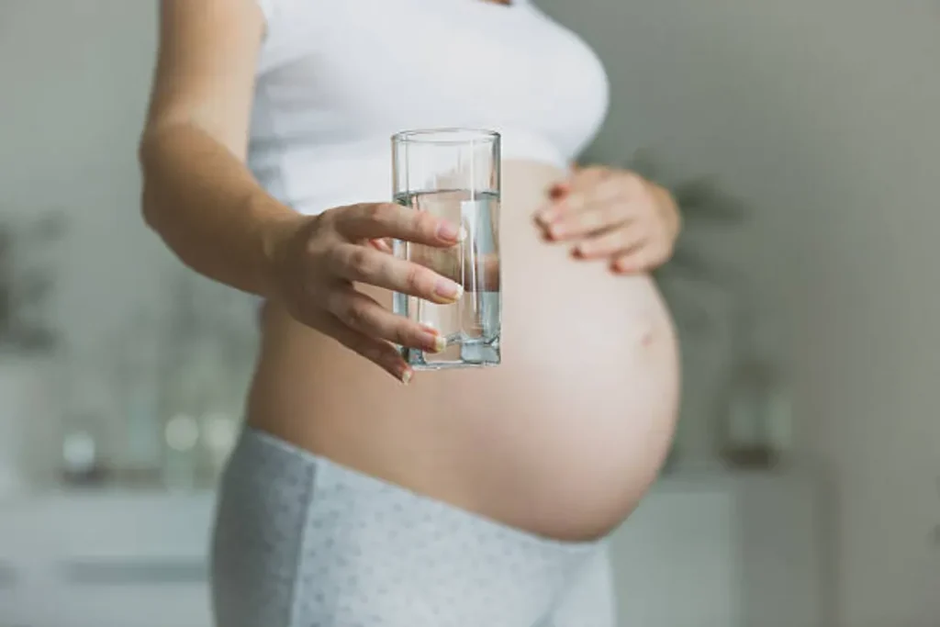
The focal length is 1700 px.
I'd like to know the width of the clear drinking glass located at (x=469, y=263). -> Approx. 5.9 cm
Work out how far the clear drinking glass located at (x=469, y=263) is from the camera's viewpoint. -> Approx. 96.4 cm
How long is the clear drinking glass located at (x=469, y=263) physically? -> Approx. 13.8 cm
